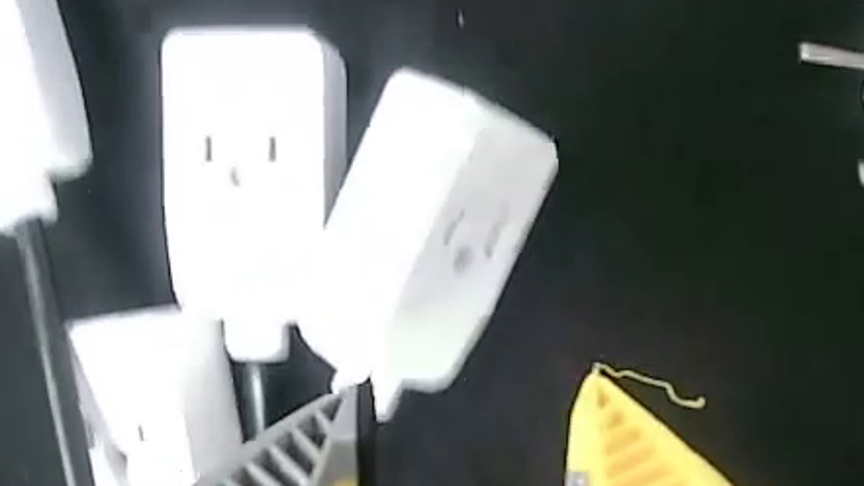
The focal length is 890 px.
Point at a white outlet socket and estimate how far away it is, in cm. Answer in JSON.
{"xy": [155, 377], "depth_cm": 15.6}
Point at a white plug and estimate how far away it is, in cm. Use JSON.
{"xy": [251, 97], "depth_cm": 15.4}
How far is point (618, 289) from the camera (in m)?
0.166
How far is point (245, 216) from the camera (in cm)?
15.7
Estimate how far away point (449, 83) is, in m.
0.168
